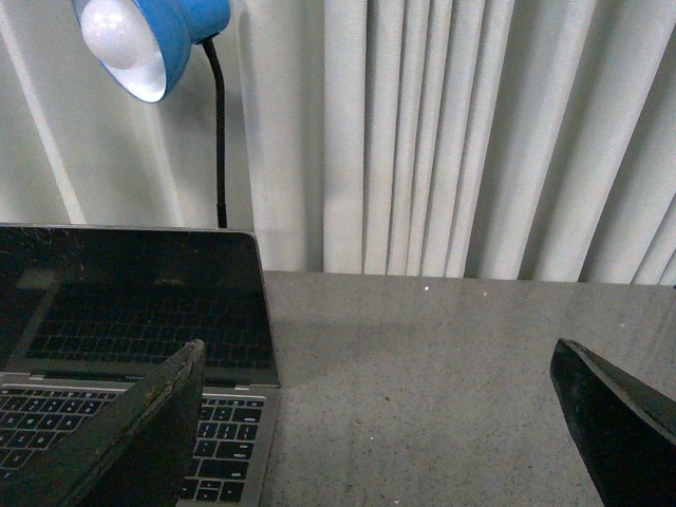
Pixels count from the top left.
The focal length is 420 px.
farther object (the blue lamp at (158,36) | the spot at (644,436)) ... the blue lamp at (158,36)
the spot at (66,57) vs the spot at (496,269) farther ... the spot at (496,269)
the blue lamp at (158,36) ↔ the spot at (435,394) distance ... 42 centimeters
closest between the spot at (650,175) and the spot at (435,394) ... the spot at (435,394)
